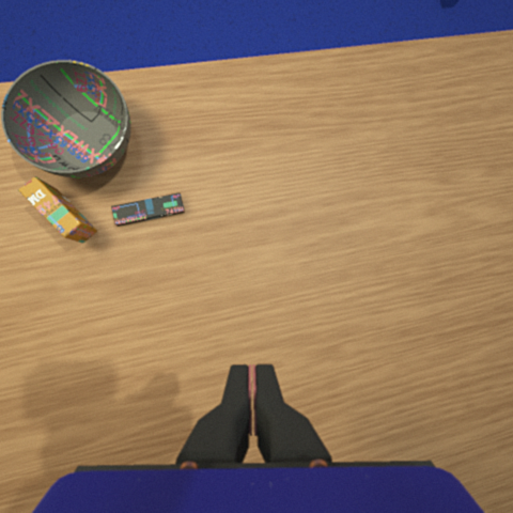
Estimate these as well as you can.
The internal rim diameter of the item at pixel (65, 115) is 10.5 cm.
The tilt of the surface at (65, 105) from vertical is 46 deg.
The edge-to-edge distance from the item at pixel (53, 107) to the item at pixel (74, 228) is 0.8 cm.
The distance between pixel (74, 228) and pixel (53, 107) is 13.8 cm.
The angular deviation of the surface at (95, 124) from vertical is 90 deg.
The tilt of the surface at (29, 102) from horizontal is 71 deg.
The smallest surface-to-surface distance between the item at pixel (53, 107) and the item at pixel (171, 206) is 3.3 cm.
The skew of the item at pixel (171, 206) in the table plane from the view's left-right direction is 14 deg.
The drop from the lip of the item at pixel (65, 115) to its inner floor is 4.2 cm.
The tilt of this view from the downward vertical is 10 deg.
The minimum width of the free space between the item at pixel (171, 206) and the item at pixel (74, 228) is 2.0 cm.
